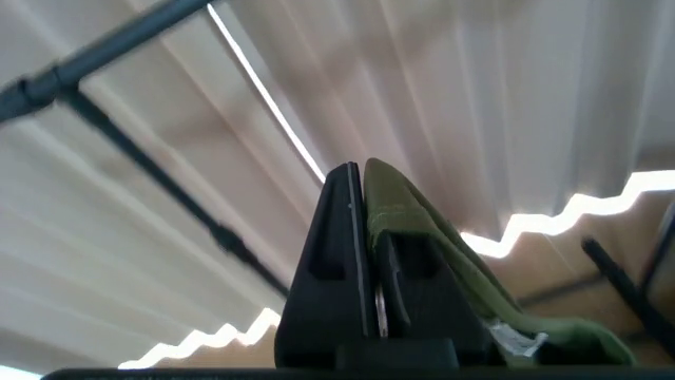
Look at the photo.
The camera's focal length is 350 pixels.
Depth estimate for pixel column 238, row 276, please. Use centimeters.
Approximately 109cm.
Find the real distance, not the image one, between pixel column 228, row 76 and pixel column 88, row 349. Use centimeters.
Approximately 134cm.
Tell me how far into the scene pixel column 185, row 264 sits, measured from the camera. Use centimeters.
Approximately 101cm.
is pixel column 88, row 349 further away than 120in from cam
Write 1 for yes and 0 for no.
0
